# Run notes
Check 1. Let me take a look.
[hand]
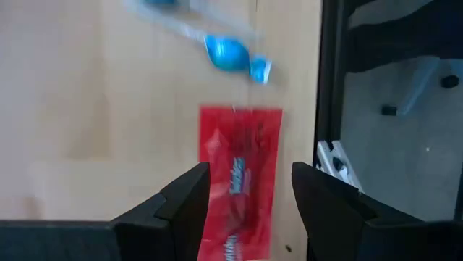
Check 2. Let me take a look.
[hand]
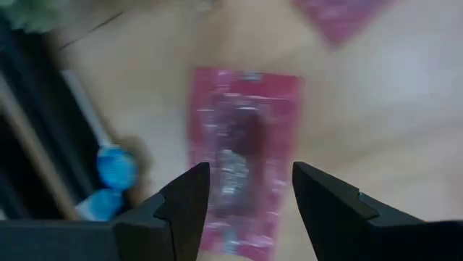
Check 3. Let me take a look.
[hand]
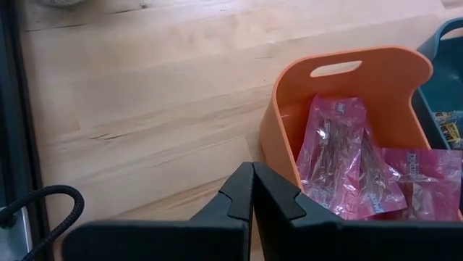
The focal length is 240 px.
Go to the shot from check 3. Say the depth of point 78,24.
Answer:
22.3 cm
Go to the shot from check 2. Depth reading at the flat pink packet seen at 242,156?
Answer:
13.5 cm
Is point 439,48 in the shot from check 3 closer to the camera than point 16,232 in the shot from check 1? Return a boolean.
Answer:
false
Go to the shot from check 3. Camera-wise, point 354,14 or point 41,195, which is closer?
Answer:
point 41,195
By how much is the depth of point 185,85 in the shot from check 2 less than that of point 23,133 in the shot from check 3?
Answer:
5.0 cm
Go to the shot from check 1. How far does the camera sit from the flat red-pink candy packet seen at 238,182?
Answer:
16.7 cm
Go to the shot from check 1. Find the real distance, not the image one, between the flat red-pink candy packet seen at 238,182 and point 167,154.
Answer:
5.3 cm
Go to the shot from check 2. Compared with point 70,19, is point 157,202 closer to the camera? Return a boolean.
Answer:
true
